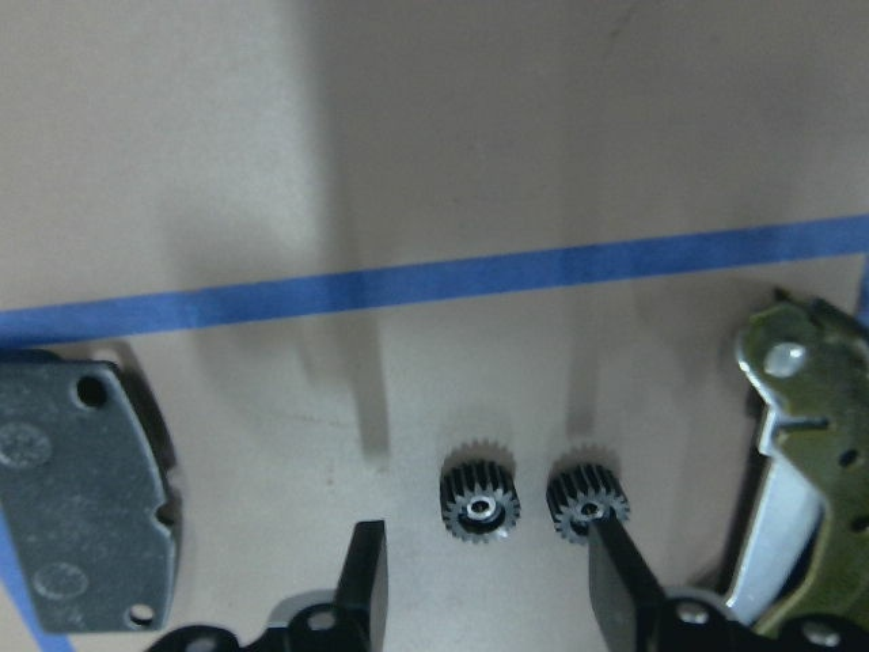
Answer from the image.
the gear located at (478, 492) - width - 2.1 cm
